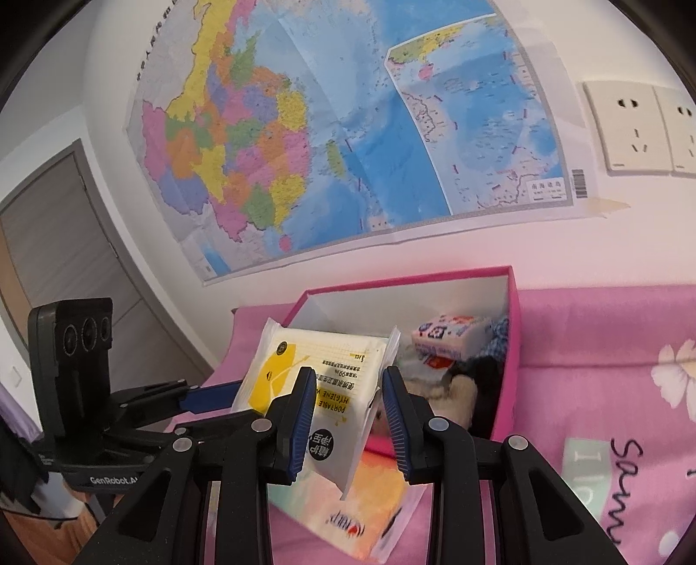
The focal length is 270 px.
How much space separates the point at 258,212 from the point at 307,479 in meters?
0.392

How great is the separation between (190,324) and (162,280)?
0.305 m

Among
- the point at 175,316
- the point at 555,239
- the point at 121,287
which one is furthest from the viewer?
the point at 175,316

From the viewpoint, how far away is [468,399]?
170 mm

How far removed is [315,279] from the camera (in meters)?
0.448

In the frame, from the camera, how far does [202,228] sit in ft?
1.810

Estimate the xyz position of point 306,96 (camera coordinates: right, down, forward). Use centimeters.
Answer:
(-4.9, -23.9, 23.4)

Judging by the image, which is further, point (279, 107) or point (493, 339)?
point (279, 107)

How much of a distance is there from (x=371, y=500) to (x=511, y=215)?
28.0cm

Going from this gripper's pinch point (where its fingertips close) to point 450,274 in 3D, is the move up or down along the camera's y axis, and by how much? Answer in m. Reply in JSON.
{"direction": "up", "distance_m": 0.068}

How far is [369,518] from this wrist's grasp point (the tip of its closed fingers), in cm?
11.6

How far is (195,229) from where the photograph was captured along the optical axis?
57.6cm

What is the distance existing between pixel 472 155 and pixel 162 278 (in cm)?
142.4

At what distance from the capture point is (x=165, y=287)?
3.876 feet

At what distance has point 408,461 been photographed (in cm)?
6.5

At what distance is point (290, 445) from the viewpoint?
69 mm

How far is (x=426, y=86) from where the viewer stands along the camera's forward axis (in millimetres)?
177

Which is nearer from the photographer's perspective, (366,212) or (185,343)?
(366,212)

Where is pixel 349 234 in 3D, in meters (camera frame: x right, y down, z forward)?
(0.000, -0.095, 0.346)

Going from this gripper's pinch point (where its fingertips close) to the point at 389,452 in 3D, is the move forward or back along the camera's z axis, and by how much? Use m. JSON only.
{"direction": "forward", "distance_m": 0.051}

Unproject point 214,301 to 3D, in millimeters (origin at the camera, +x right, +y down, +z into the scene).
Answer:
(-453, -14, 817)

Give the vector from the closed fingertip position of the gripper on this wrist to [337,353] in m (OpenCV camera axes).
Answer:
(-0.008, -0.012, 0.009)

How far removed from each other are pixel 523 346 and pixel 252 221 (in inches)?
17.59

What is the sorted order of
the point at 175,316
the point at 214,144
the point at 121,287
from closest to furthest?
the point at 214,144
the point at 121,287
the point at 175,316

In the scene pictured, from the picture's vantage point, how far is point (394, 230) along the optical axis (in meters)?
0.304

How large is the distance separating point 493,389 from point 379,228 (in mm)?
222

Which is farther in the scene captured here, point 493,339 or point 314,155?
point 314,155
